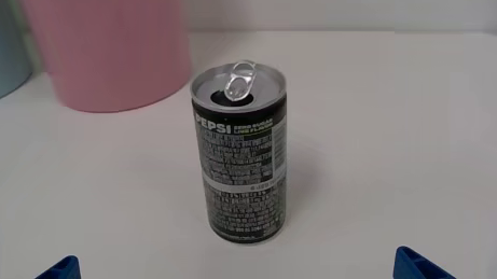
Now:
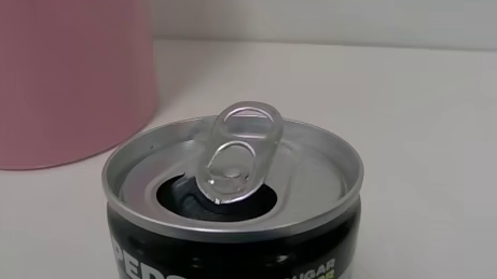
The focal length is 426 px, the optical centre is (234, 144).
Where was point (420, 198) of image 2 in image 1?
[355, 116]
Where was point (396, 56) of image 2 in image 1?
[358, 35]
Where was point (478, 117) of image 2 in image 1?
[404, 72]
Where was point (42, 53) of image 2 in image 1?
[127, 37]
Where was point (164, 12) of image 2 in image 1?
[191, 11]
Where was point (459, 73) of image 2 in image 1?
[400, 45]
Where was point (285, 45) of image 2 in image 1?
[279, 31]
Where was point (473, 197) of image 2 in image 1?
[388, 115]
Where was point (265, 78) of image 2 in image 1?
[264, 53]
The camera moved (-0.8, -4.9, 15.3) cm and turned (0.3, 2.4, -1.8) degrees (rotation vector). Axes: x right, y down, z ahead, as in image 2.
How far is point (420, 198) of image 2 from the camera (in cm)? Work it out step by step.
Match in image 1: (355, 116)
Lens distortion: small
With the camera's turn undone = (355, 116) rotated by (-0.3, -2.4, 1.8) degrees = (337, 122)
Parallax in x = 337 - 420 = -83 px
Pixels from centre = 337 - 234 = 103 px
Depth = (focal length * move right - pixels from centre * move ahead) / parallax = (426 * (-0.8) - 103 * 15.3) / (-83) = (-340.8 - 1575.9) / (-83) = -1916.7 / (-83) = 23.1 cm
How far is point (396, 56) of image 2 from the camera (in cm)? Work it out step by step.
Match in image 1: (358, 35)
Lens distortion: small
With the camera's turn undone = (358, 35) rotated by (-0.3, -2.4, 1.8) degrees = (342, 42)
Parallax in x = 342 - 396 = -54 px
Pixels from centre = 342 - 234 = 108 px
Depth = (focal length * move right - pixels from centre * move ahead) / parallax = (426 * (-0.8) - 108 * 15.3) / (-54) = (-340.8 - 1652.4) / (-54) = -1993.2 / (-54) = 36.9 cm
